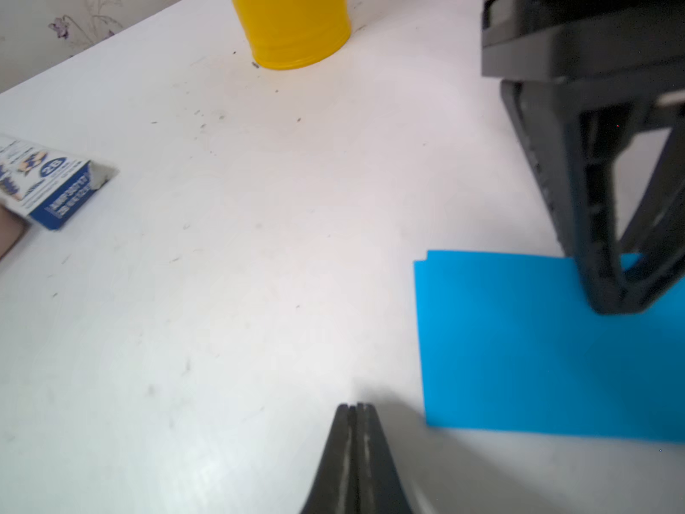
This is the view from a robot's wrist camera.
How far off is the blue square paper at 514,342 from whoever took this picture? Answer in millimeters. about 102 millimeters
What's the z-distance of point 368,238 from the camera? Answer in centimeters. about 13.9 centimeters
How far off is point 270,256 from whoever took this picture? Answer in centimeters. about 14.5 centimeters
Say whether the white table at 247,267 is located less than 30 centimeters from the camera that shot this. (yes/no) yes
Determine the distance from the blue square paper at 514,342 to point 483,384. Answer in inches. about 0.7 inches
